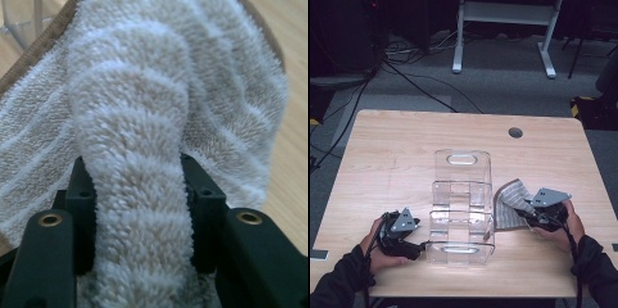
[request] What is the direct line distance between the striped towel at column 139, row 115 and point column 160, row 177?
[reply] Roughly 1.8 cm.
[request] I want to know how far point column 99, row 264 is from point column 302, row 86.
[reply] They're about 21.4 cm apart.
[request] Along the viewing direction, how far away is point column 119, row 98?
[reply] I'd say 7.5 cm.
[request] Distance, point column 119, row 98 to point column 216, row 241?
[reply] 4.6 cm or so.
